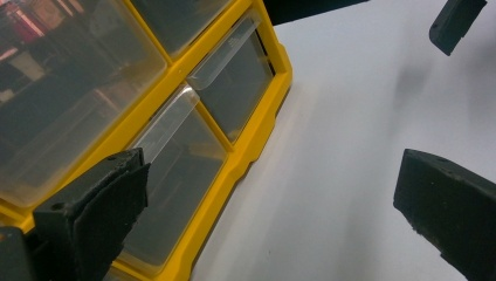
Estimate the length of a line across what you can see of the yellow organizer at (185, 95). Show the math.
True span: about 18.6 cm
Edges: (26, 139), (266, 139)
Span in pixels = 266 - 26 = 240 px
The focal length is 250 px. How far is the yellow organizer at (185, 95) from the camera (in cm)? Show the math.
Depth = focal length * true span / span in pixels = 250 * 18.6 / 240 = 19.4 cm
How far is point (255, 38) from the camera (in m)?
0.266
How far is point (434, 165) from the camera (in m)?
0.074
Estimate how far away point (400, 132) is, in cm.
20.6
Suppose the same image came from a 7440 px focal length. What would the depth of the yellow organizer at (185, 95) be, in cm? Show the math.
Depth = focal length * true span / span in pixels = 7440 * 18.6 / 240 = 576.6 cm
